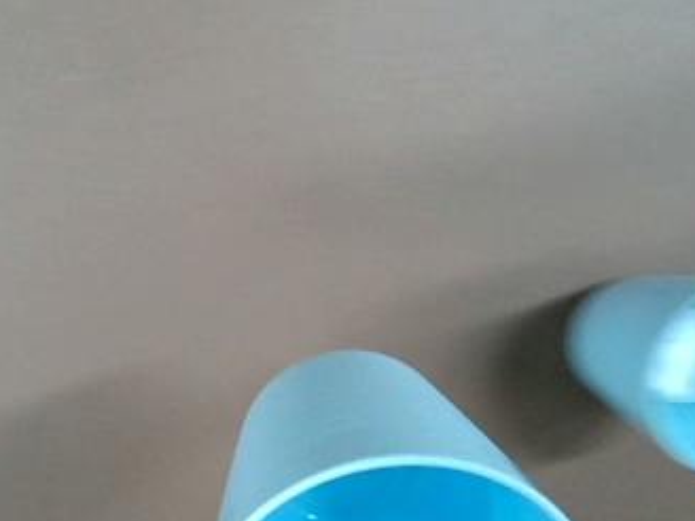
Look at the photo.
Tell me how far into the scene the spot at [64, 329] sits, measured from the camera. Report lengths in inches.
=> Approximately 13.4 inches.
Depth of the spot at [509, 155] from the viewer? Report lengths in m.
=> It's roughly 0.375 meters from the lens.
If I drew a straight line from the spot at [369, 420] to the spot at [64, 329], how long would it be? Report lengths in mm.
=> Estimated: 214 millimeters.
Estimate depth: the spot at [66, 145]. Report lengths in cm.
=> Close to 33.3 centimeters.
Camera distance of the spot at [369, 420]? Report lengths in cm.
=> The camera is 16.9 centimeters from the spot at [369, 420].
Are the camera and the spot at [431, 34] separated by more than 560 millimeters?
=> No.
